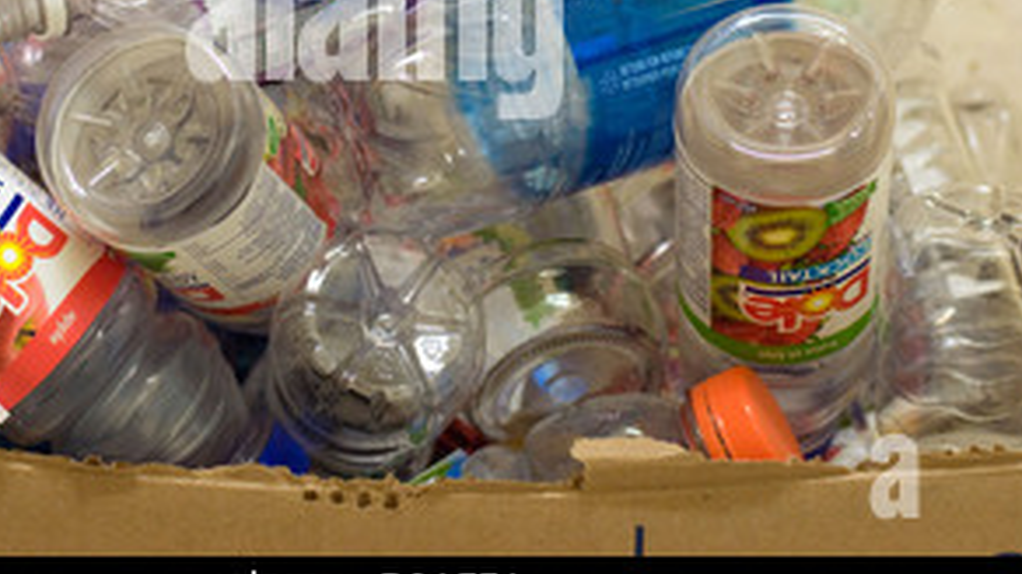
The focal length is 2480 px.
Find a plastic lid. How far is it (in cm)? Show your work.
Location: (743, 418)
Edges: (694, 386), (799, 456)
Apparent size = √((799 - 694)² + (456 - 386)²) = 126 px
Actual size ≈ 3.8 cm
Distance = focal length · actual size / apparent size = 2480 · 3.8 / 126 = 74.8 cm
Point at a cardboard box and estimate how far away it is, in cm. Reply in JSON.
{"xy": [309, 516], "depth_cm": 74.7}
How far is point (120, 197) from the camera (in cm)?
78.1
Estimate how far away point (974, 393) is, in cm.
80.7
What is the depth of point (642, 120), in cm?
80.4
